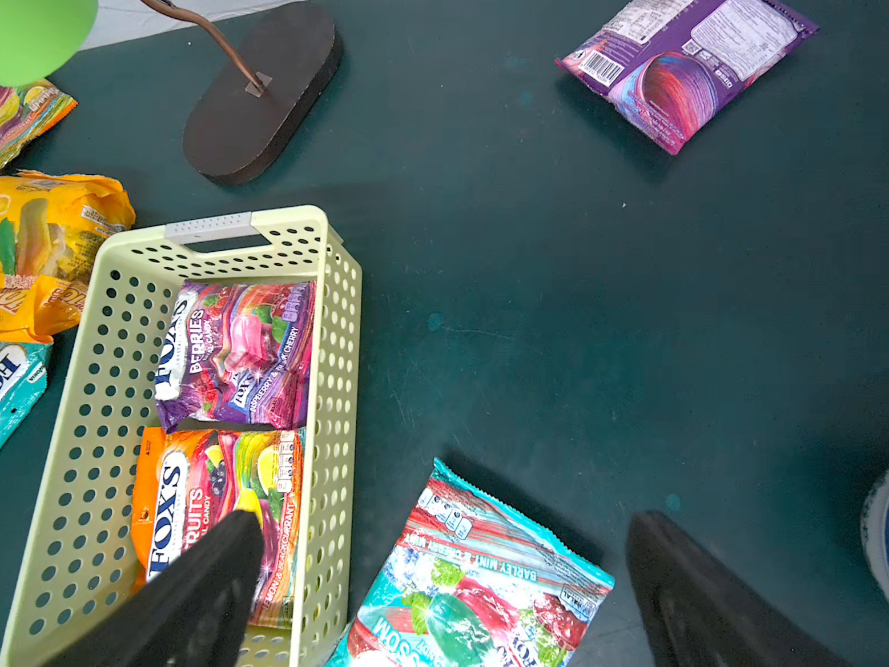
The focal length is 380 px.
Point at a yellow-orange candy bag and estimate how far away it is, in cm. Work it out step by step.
Position in the image: (45, 222)
Edge pixels: (18, 342), (68, 175)
Size in the image = √((68 - 18)² + (342 - 175)²) = 174 px
Physical size ≈ 16.8 cm
Depth = focal length · physical size / size in the image = 380 · 16.8 / 174 = 36.7 cm
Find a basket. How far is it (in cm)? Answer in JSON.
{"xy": [80, 565], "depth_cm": 29.8}
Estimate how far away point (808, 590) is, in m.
0.24
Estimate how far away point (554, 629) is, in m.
0.24
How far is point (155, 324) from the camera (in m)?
0.35
